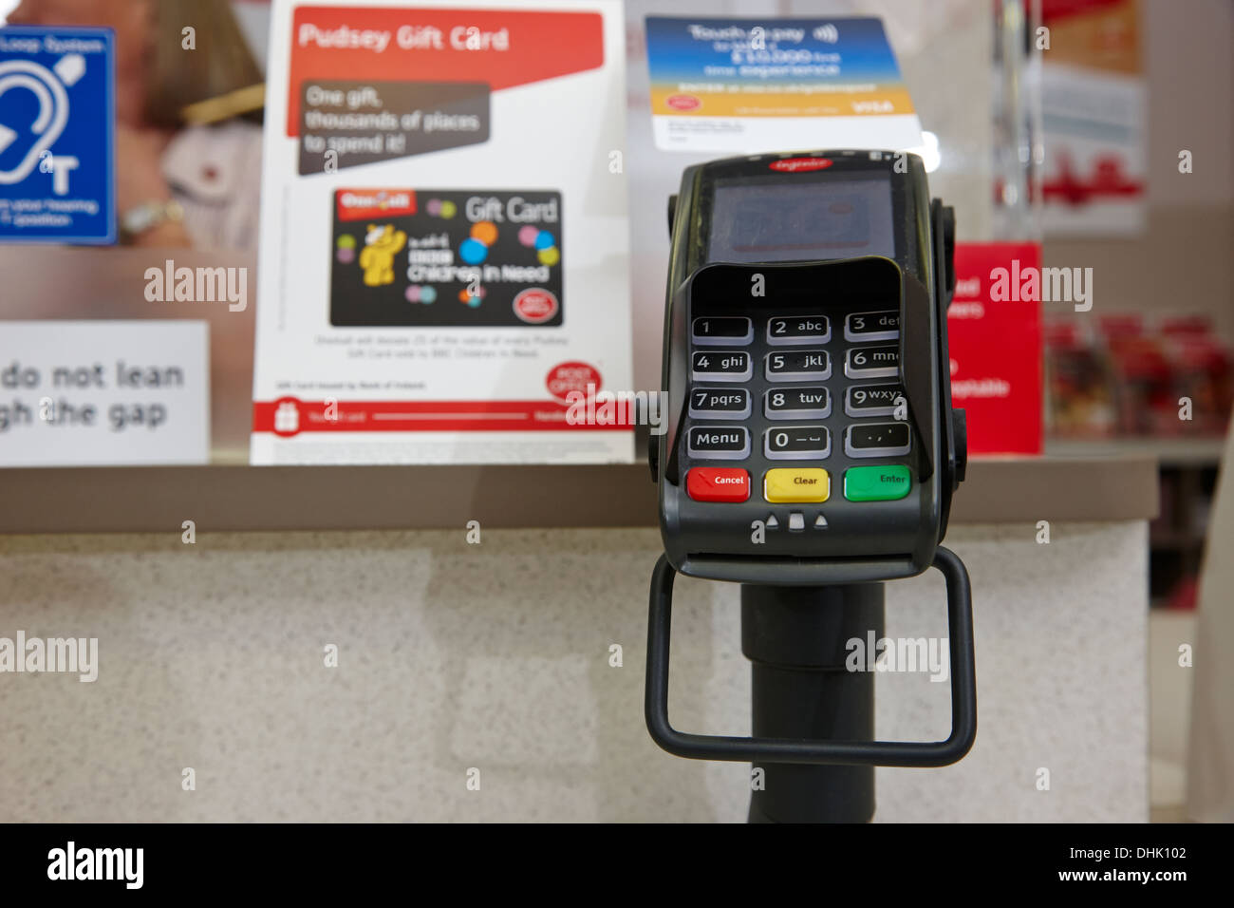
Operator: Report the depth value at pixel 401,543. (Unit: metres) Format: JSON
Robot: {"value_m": 0.532}
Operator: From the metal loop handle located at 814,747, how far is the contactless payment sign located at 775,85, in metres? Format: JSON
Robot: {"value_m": 0.302}
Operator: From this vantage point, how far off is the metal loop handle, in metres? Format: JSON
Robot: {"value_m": 0.378}
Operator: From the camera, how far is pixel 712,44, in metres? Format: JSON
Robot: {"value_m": 0.569}
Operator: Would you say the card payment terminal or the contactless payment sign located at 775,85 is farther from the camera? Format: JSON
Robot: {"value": "contactless payment sign"}
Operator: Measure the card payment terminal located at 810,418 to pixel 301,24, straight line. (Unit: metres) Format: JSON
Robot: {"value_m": 0.324}
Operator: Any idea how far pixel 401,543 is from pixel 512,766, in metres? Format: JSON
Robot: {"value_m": 0.105}
